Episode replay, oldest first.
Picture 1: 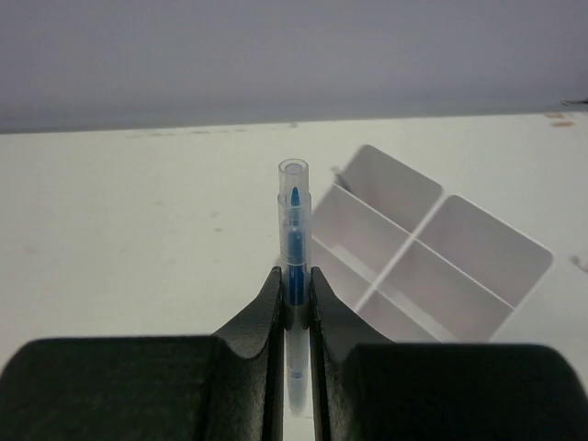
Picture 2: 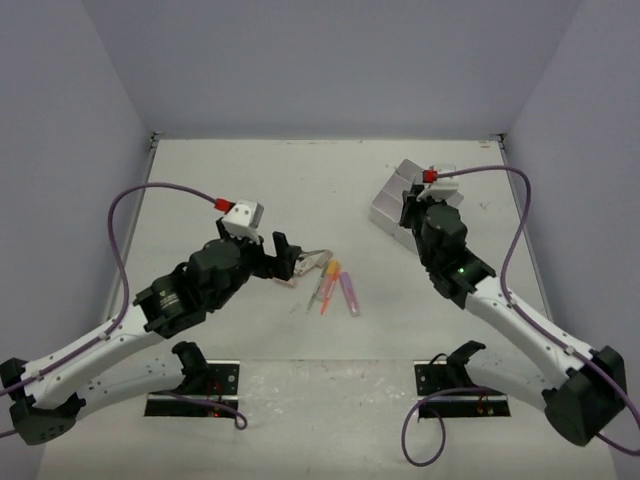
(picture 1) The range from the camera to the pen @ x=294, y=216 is 105 millimeters.
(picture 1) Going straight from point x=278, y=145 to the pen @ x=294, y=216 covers 473 millimeters.
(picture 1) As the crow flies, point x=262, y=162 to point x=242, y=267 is 178 millimeters.
